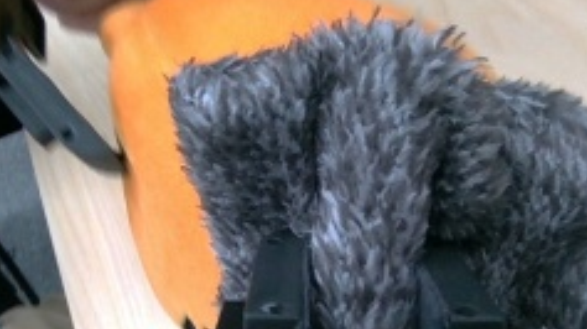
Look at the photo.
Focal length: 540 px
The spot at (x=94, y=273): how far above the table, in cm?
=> 0.0
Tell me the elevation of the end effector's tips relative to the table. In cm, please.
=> 8.5
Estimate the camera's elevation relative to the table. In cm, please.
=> 17.8
